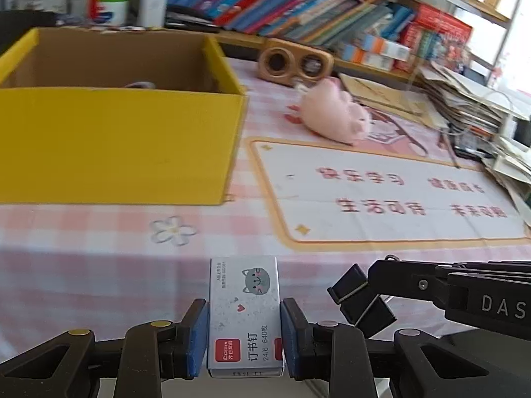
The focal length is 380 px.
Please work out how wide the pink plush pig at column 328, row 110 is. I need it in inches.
4.0 in
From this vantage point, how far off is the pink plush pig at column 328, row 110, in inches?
20.0 in
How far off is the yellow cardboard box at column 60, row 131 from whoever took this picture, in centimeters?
27.6 cm
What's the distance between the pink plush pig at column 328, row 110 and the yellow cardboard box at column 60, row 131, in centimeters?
36.3 cm
